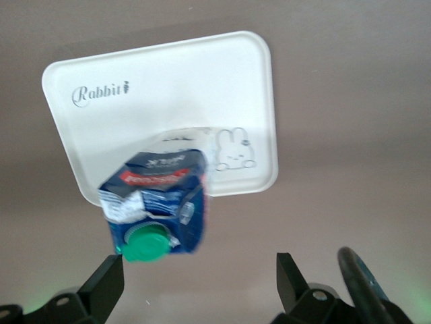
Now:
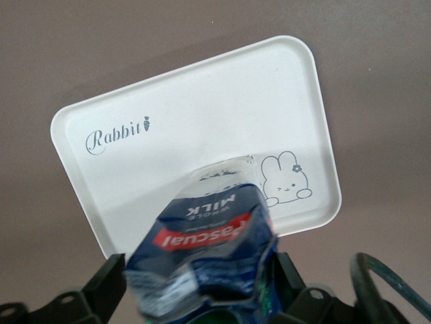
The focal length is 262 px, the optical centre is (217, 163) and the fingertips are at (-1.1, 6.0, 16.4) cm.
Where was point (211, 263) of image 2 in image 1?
[153, 193]
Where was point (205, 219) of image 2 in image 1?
[159, 168]
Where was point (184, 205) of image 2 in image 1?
[146, 157]
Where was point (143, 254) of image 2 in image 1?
[111, 183]
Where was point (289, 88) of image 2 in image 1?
[247, 76]
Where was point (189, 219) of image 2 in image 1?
[147, 167]
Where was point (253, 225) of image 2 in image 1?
[187, 176]
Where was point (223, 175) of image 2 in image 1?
[181, 139]
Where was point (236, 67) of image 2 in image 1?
[206, 51]
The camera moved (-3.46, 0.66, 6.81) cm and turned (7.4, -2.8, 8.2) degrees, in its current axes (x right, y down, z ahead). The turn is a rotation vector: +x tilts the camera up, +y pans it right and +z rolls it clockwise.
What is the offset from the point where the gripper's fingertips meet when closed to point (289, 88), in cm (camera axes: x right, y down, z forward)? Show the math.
In image 1: (247, 76)
Lens distortion: small
Corrected for the turn = (247, 76) rotated by (-7.4, 2.8, -8.2) degrees = (249, 108)
Shift in x = 249 - 289 = -40 px
Pixels from centre = 249 - 217 = 32 px
Depth = (focal length * move right - pixels from centre * move ahead) / shift = (262 * (-3.46) - 32 * 6.81) / (-40) = (-906.52 - 217.92) / (-40) = -1124.44 / (-40) = 28.1 cm
Right of the camera = (x - centre x) * depth / focal length = (289 - 217) * 28.1 / 262 = 7.7 cm
Down from the camera = (y - centre y) * depth / focal length = (88 - 163) * 28.1 / 262 = -8.0 cm
From the fingertips = (right, down, depth) - fingertips = (7.7, -8.0, 28.1) - (-1.1, 6.0, 16.4) = (8.8, -14.0, 11.7) cm
Between the fingers? no
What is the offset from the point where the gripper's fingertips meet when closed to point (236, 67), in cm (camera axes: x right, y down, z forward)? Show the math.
In image 1: (206, 51)
Lens distortion: small
Corrected for the turn = (206, 51) rotated by (-7.4, 2.8, -8.2) degrees = (206, 91)
Shift in x = 206 - 236 = -30 px
Pixels from centre = 206 - 217 = -11 px
Depth = (focal length * move right - pixels from centre * move ahead) / shift = (262 * (-3.46) - (-11) * 6.81) / (-30) = (-906.52 - (-74.91)) / (-30) = -831.61 / (-30) = 27.7 cm
Right of the camera = (x - centre x) * depth / focal length = (236 - 217) * 27.7 / 262 = 2.0 cm
Down from the camera = (y - centre y) * depth / focal length = (67 - 163) * 27.7 / 262 = -10.1 cm
From the fingertips = (right, down, depth) - fingertips = (2.0, -10.1, 27.7) - (-1.1, 6.0, 16.4) = (3.1, -16.1, 11.3) cm
Between the fingers? no
